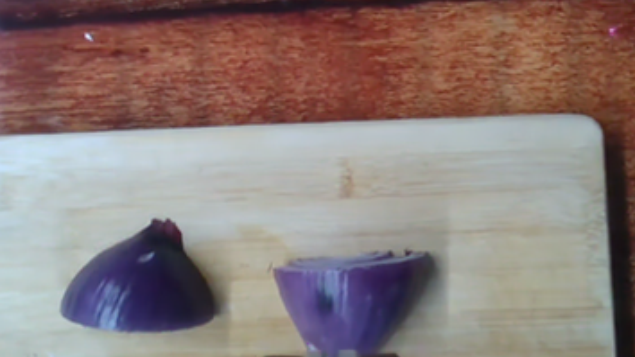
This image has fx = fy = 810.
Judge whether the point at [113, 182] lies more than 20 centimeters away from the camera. Yes
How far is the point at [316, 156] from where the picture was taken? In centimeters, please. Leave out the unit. 41.2
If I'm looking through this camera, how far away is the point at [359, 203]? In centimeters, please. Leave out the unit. 41.1
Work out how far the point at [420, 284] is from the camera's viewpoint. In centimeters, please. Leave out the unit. 40.5
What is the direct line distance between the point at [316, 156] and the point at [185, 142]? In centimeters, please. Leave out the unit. 6.7
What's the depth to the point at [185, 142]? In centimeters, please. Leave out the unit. 41.5
